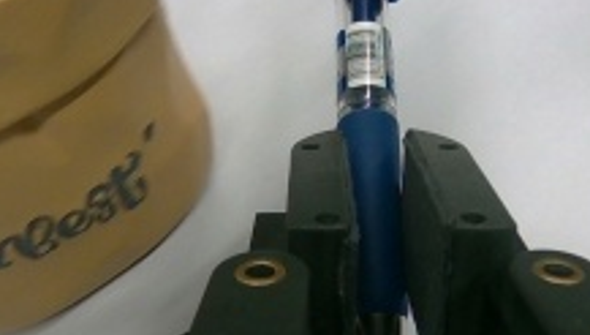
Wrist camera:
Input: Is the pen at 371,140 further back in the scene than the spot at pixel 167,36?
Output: No
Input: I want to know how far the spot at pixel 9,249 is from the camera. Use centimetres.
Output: 11.1 cm
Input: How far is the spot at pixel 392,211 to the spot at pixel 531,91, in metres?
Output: 0.097 m
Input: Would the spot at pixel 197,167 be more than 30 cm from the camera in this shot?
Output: No
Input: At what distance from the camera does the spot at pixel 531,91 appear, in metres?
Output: 0.170 m
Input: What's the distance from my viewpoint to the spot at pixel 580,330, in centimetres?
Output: 6.1 cm
